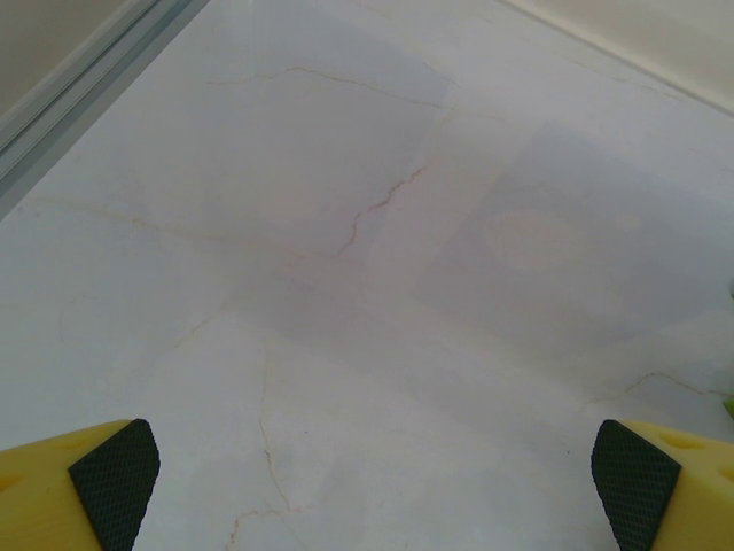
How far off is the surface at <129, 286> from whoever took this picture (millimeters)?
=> 254 mm
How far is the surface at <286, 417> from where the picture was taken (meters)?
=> 0.243 m
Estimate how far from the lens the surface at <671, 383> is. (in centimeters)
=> 30.0 cm
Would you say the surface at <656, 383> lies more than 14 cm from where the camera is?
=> Yes
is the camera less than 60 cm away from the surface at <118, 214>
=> Yes
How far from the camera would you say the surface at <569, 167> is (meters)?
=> 0.359 m
